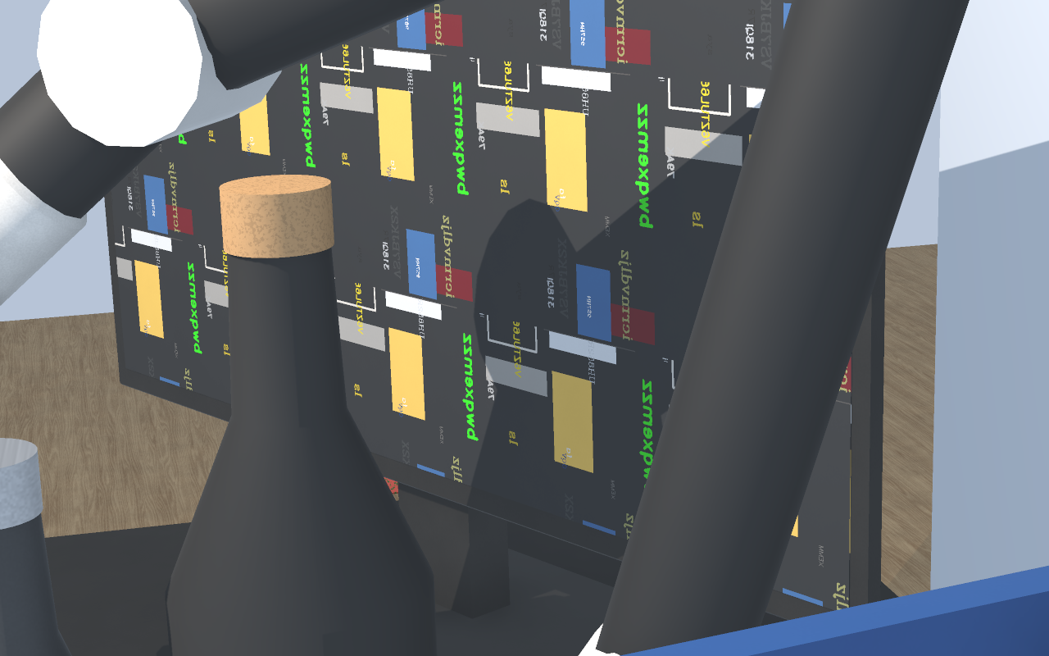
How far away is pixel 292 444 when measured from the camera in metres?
0.54

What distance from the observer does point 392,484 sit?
347.6 centimetres

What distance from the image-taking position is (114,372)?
4315 millimetres

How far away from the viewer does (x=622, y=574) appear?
667 millimetres

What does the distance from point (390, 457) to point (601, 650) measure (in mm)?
344

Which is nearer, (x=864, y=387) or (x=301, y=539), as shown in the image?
(x=301, y=539)

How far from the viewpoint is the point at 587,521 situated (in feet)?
2.95

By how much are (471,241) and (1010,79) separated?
38.3 centimetres

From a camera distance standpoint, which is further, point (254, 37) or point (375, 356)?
point (375, 356)

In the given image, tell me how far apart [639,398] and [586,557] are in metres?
0.26

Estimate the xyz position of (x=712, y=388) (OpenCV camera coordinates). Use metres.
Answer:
(0.059, 0.019, 0.628)

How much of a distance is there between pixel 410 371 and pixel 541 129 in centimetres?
16.3

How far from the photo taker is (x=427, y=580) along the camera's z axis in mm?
563

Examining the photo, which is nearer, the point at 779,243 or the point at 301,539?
the point at 301,539

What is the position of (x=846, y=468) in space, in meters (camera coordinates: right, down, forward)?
(0.125, 0.055, 0.777)

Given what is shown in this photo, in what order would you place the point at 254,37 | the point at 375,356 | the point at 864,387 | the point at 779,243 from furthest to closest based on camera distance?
the point at 375,356
the point at 864,387
the point at 254,37
the point at 779,243

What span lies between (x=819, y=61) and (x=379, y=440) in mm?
465

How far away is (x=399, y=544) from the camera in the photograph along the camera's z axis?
55.5 centimetres

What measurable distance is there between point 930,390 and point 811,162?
3475 mm

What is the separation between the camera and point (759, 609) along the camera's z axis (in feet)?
2.16

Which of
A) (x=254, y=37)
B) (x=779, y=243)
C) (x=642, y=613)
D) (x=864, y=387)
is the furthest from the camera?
(x=864, y=387)

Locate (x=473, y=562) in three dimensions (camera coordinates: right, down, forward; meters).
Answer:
(-0.025, 0.115, 0.987)

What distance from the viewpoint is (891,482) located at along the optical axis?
346.2 cm
